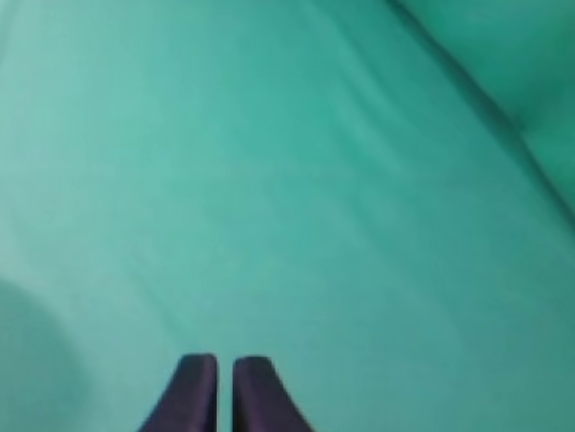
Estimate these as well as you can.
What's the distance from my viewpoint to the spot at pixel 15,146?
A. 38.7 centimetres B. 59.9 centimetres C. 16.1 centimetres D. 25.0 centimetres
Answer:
A
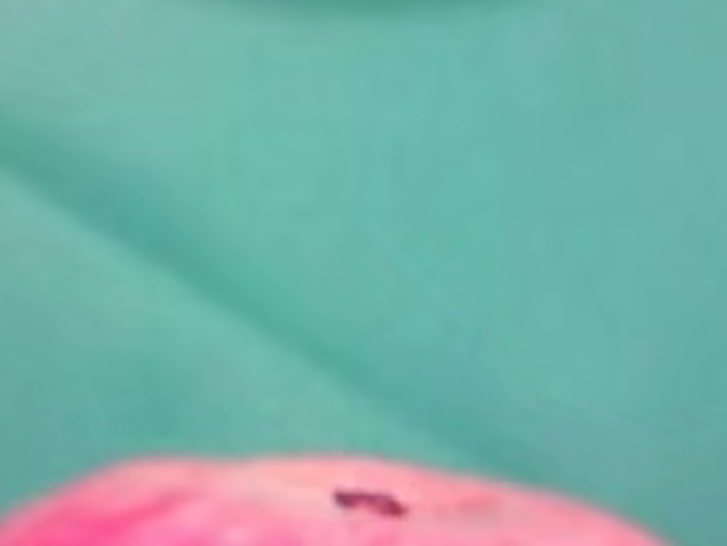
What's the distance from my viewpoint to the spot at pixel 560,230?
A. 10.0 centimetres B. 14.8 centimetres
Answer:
B
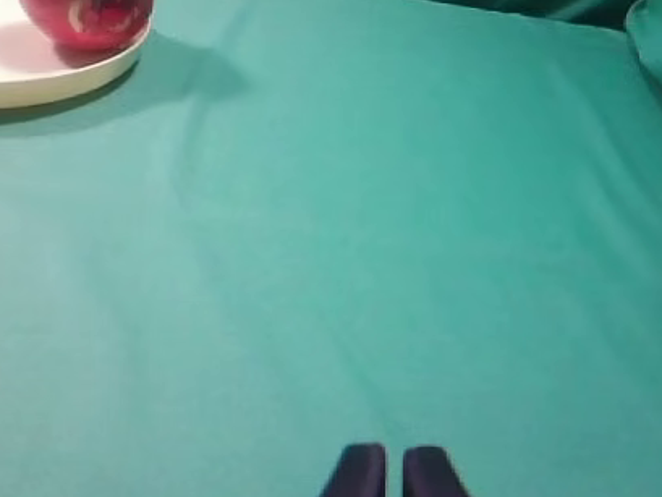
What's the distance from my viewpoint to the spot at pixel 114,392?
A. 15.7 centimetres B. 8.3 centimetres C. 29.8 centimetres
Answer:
C
